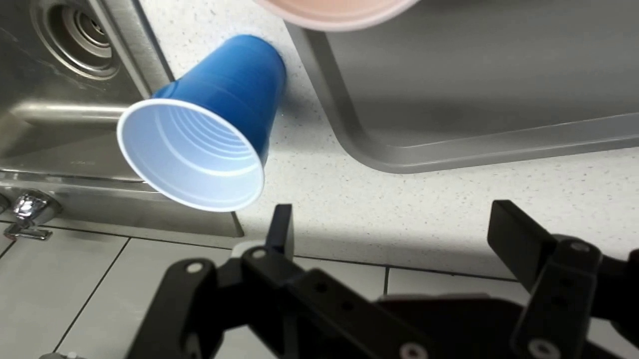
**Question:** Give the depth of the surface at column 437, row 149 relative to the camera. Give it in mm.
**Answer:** 321

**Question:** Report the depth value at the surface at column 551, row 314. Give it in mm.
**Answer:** 78

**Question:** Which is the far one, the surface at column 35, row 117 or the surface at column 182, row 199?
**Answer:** surface at column 35, row 117

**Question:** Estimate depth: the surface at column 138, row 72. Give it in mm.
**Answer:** 335

